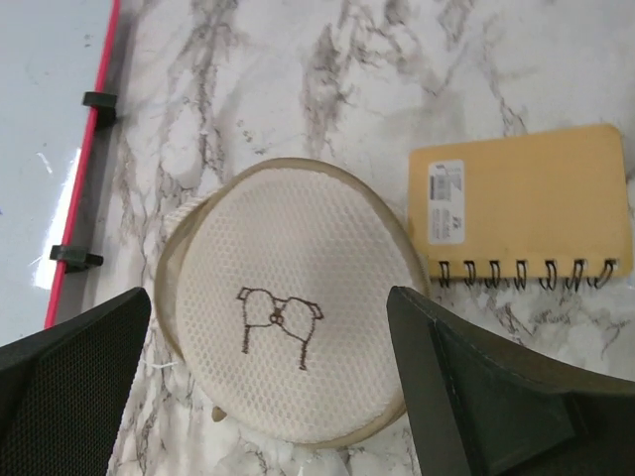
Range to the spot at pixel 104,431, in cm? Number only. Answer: 10.8
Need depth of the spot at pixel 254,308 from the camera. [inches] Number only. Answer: 9.6
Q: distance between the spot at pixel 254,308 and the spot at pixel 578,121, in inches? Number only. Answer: 8.1
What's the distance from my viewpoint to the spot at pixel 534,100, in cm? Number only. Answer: 25.4
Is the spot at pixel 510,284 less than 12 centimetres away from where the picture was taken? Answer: no
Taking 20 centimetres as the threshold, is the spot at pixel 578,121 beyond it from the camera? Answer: yes
